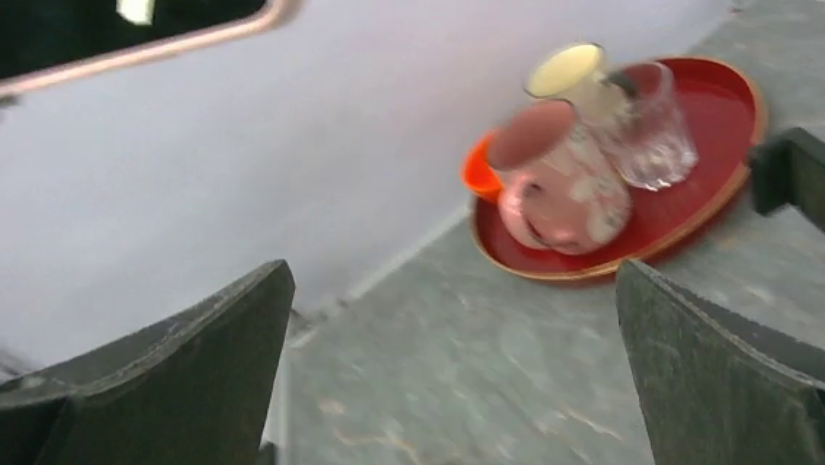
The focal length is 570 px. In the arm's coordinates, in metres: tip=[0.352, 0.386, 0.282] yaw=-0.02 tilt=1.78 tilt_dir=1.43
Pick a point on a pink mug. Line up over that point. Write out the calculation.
Pink mug: at (558, 186)
Spot straight below the gripper: below the picture
Gap right in the picture ≈ -0.010 m
Gap up in the picture ≈ 0.263 m
Picture right, in the arm's axes = (cos(yaw), sin(yaw)) = (cos(-0.02), sin(-0.02)) = (1.000, -0.020)
Picture up, in the arm's axes = (-sin(yaw), cos(yaw)) = (0.020, 1.000)
Move = gap right * picture right + gap up * picture up = -0.010 * (1.000, -0.020) + 0.263 * (0.020, 1.000) = (-0.005, 0.263) m
Goal = tip + move = (0.352, 0.386) + (-0.005, 0.263) = (0.347, 0.649) m
Distance to move = sqrt((-0.005)^2 + 0.263^2) = 0.263 m
Lined up before the move (within 0.02 m)? 0.263 >= 0.02, so no
